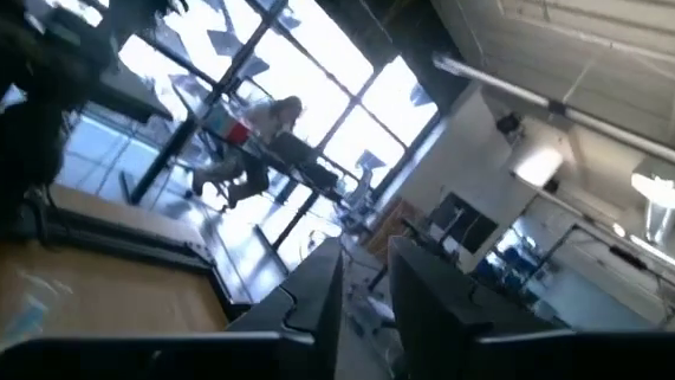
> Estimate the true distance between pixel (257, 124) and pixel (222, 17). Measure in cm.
116 centimetres
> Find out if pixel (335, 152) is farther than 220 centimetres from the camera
yep
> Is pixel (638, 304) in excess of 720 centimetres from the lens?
nope
